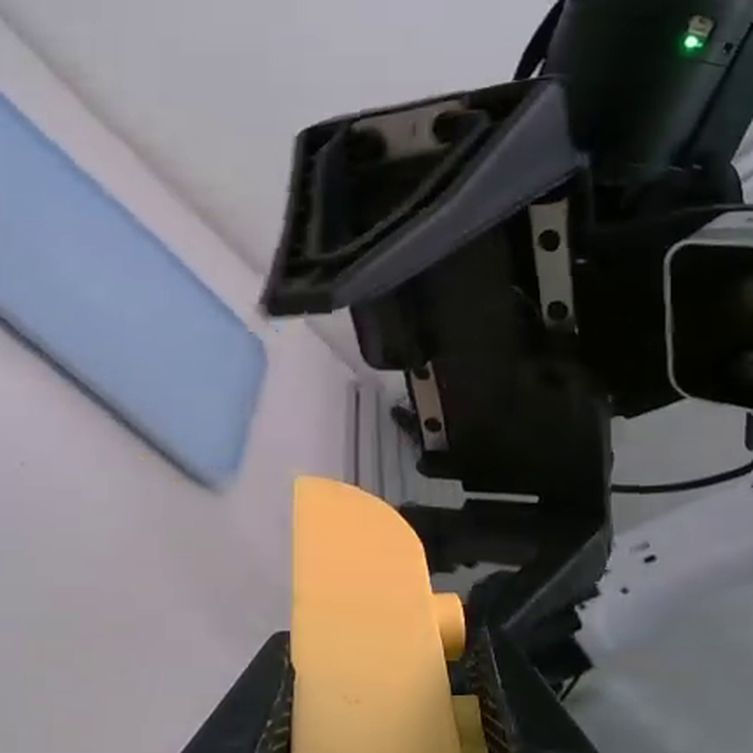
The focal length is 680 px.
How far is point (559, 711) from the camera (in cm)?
6.8
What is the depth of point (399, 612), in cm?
9.1
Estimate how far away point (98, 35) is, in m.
0.77
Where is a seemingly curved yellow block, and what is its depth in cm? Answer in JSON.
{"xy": [385, 752], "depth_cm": 7.4}
